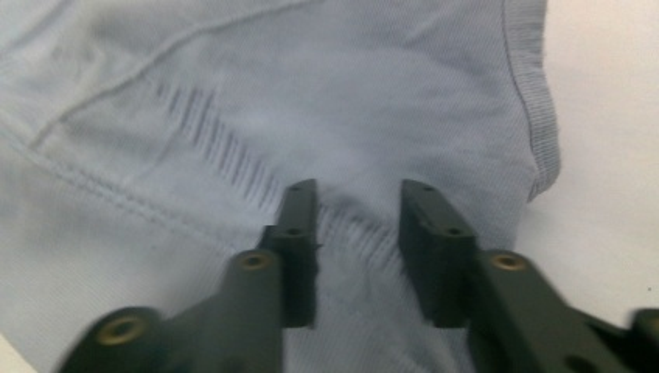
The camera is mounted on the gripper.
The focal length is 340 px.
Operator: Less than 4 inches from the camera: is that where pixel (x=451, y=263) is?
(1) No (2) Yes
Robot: (2) Yes
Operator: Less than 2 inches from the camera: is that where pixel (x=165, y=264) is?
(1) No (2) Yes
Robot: (1) No
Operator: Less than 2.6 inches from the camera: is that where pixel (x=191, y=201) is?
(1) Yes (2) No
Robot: (2) No
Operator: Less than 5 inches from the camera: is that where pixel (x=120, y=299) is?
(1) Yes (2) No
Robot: (1) Yes
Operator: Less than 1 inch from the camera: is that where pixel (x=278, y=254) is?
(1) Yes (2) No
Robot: (2) No
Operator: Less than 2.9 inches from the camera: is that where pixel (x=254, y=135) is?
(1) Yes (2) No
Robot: (2) No
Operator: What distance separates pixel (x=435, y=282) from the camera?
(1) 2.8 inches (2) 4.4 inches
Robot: (1) 2.8 inches
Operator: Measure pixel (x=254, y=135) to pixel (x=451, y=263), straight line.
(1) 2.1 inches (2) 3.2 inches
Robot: (2) 3.2 inches
